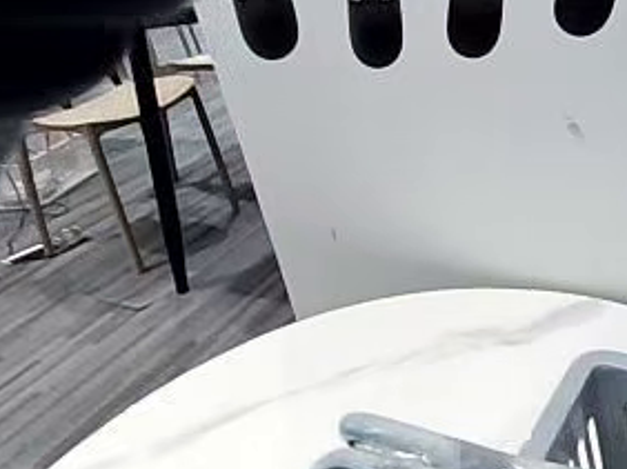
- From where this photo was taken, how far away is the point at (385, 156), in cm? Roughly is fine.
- 74 cm.
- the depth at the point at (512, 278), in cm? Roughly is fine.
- 71 cm.
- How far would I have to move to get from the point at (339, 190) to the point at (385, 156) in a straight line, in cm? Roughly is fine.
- 10 cm.
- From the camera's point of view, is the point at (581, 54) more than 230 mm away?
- Yep.
